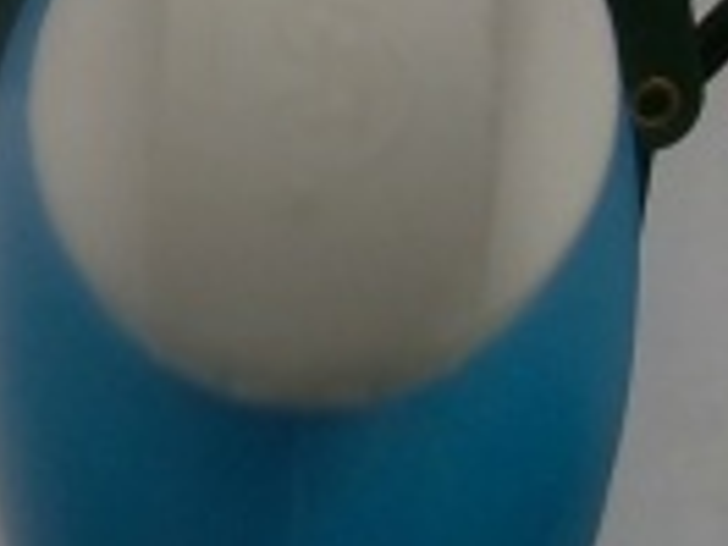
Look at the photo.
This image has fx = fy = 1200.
Which is nearer in depth, pixel (543, 289) or pixel (653, 79)? Answer in a sentence.
That's pixel (543, 289).
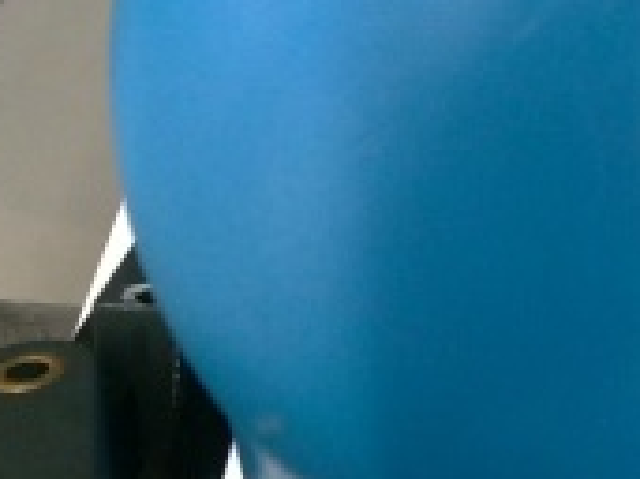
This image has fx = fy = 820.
Which is nearer in depth, pixel (353, 361) or pixel (65, 215)? Answer in a sentence.
That's pixel (353, 361).
